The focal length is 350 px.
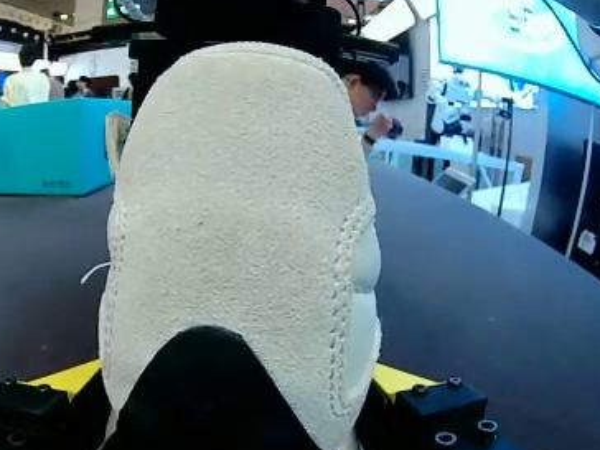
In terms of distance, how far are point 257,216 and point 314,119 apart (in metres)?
0.025

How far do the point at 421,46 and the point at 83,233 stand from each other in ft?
18.723

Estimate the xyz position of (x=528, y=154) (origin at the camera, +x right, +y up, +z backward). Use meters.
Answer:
(2.033, 0.609, -2.537)

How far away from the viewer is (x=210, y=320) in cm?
6.5

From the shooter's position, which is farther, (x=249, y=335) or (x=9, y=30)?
(x=9, y=30)

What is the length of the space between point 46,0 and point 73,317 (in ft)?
26.897

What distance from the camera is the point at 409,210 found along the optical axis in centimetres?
49.7

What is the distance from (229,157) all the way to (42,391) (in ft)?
0.239

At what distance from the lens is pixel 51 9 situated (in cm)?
487.2

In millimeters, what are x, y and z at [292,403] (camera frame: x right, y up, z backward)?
(0, -36, -64)

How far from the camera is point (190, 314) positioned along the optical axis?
65mm

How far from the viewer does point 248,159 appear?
71mm

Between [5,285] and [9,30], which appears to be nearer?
[5,285]

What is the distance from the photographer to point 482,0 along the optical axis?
3.708ft

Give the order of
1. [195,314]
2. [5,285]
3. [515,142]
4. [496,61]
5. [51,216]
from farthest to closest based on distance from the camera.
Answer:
[515,142] → [496,61] → [51,216] → [5,285] → [195,314]

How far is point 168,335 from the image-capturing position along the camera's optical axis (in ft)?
0.207

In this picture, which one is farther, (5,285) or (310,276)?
(5,285)

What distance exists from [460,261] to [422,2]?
5695 mm

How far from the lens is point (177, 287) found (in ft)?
0.216

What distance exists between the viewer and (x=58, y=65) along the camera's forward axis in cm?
517.7

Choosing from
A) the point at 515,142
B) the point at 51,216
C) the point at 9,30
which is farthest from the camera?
the point at 9,30

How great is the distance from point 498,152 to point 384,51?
3754 millimetres

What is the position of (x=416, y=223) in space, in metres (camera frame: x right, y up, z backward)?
(0.149, 0.003, -0.428)
